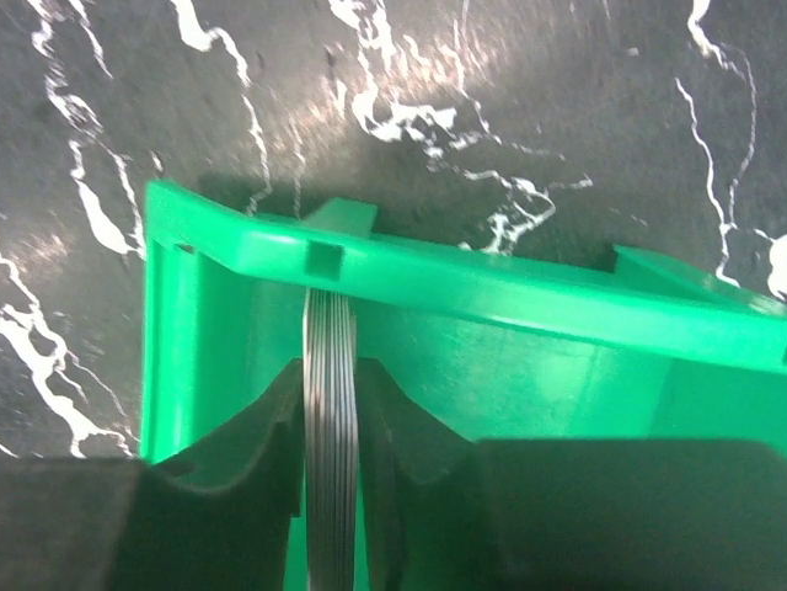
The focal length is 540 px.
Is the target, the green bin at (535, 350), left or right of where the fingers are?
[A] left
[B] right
[B]
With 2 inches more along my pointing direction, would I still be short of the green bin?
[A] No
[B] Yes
[A]
